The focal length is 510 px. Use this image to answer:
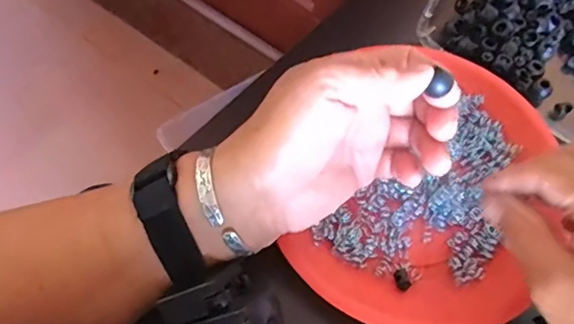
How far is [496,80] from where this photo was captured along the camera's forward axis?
1.209 ft

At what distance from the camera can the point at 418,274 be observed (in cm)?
32.3

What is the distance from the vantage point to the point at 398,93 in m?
0.251

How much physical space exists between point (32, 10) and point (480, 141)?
140.2cm

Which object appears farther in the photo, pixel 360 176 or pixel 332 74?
pixel 360 176

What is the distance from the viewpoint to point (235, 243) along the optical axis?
25.4 cm

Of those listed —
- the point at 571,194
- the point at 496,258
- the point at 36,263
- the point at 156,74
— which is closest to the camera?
the point at 571,194

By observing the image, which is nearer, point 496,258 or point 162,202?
point 162,202

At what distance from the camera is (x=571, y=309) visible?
21.7cm

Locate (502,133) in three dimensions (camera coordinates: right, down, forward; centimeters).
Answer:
(14.9, -2.0, 35.7)

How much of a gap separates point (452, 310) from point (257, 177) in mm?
153

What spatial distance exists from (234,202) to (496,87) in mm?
224

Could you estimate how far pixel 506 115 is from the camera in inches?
14.19

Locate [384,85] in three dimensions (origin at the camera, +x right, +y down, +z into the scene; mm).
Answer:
(47, -37, 247)

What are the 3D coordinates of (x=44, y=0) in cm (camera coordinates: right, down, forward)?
(-66.6, -44.2, 140.9)

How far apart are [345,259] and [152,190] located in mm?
133

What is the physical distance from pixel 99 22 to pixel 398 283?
1.294 meters

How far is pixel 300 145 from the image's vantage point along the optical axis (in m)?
0.240

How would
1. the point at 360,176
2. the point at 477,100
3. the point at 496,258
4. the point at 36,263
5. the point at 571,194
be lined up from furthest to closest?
1. the point at 477,100
2. the point at 496,258
3. the point at 360,176
4. the point at 36,263
5. the point at 571,194

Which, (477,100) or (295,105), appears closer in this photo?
(295,105)

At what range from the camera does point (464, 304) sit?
0.308m

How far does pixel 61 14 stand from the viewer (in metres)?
1.406

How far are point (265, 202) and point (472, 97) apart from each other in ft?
0.642
